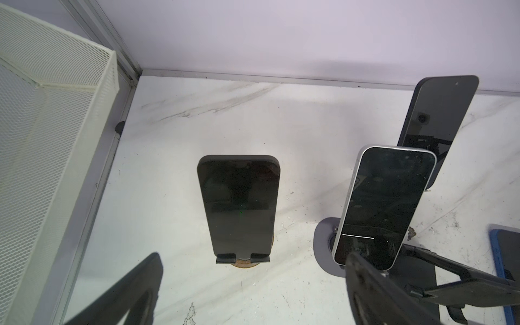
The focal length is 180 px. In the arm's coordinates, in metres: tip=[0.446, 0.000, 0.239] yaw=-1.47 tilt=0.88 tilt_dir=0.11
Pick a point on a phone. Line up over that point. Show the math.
Phone: pixel (392, 171)
Where the gripper would land: (254, 254)
Error right in the picture ≈ 0.141 m
Error up in the picture ≈ 0.073 m
Picture right, in the arm's axes = (cos(yaw), sin(yaw)) = (cos(-1.47), sin(-1.47)) = (0.101, -0.995)
Picture up, in the arm's axes = (-sin(yaw), cos(yaw)) = (0.995, 0.101)
Move = error right × picture right + error up × picture up = 0.141 × (0.101, -0.995) + 0.073 × (0.995, 0.101) = (0.087, -0.133) m
Goal = tip + move = (0.446, 0.000) + (0.087, -0.133) = (0.533, -0.133) m
Distance to move = √(0.087² + (-0.133)²) = 0.159 m
Lined up to begin with (within 0.02 m)? 0.159 ≥ 0.02, so no
